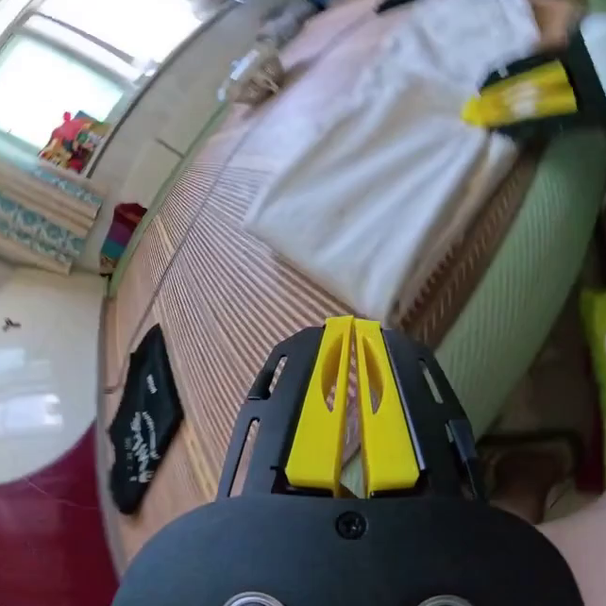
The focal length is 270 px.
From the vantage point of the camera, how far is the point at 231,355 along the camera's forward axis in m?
0.460

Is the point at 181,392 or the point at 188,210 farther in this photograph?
the point at 188,210

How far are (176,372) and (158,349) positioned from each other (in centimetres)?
14.4

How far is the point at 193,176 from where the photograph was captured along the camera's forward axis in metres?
1.246

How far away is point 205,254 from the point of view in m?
0.698

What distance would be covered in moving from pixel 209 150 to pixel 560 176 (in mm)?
1477

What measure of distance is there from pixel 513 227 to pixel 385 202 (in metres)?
0.163

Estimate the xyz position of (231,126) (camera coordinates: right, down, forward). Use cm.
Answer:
(-39.0, -89.9, 118.3)

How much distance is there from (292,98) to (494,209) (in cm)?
80.2

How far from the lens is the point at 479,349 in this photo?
9.65 inches

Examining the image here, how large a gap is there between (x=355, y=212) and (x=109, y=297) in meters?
2.070

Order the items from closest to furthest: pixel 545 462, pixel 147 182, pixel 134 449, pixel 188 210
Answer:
pixel 545 462 < pixel 134 449 < pixel 188 210 < pixel 147 182

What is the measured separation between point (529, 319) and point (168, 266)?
104.6 centimetres

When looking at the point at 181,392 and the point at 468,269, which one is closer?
the point at 468,269

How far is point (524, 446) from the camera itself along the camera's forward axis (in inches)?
16.62

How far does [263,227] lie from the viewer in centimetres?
41.6

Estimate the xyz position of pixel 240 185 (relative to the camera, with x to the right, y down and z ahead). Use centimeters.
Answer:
(-18.1, -32.6, 70.0)

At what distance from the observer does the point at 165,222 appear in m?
1.263

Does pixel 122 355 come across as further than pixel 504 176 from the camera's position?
Yes

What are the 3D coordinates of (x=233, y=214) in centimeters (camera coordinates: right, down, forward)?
(-17.9, -22.3, 65.1)

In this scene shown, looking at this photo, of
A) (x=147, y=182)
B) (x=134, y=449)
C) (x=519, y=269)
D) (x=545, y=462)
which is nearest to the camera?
(x=519, y=269)

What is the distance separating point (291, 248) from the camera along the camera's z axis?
37.4 cm

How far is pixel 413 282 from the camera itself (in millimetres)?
280
